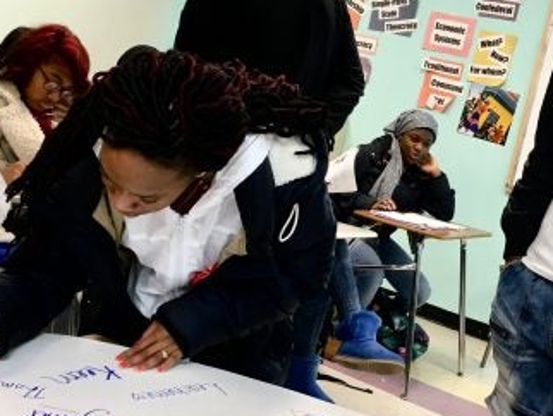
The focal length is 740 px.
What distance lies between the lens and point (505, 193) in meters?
4.27

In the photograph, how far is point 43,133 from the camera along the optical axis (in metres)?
2.30

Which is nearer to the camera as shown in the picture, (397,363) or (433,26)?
(397,363)

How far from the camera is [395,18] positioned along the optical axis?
181 inches

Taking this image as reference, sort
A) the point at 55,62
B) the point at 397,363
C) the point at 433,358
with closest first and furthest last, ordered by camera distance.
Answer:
the point at 55,62
the point at 397,363
the point at 433,358

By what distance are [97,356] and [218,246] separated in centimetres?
23

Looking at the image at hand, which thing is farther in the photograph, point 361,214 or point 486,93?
point 486,93

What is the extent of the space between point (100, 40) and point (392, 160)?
243 cm

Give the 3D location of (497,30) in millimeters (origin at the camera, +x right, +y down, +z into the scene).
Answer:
(1300, -1047, 4230)

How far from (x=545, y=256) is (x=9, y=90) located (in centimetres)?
173

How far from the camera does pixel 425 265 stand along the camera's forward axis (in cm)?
450

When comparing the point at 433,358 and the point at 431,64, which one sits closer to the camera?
the point at 433,358

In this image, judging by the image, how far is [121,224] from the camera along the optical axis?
43.1 inches

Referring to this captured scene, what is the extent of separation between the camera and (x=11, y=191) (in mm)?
1220

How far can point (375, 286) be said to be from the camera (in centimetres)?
352

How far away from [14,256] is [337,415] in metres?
0.52

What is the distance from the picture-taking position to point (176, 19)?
219 inches

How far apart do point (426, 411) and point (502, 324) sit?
1864 millimetres

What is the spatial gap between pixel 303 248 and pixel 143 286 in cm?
25

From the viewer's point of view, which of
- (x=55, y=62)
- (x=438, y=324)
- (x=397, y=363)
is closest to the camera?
(x=55, y=62)

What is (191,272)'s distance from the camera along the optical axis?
114 cm

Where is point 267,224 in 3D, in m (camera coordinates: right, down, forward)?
(-0.01, 0.02, 1.09)

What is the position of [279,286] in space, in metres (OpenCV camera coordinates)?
(0.01, 0.12, 1.13)
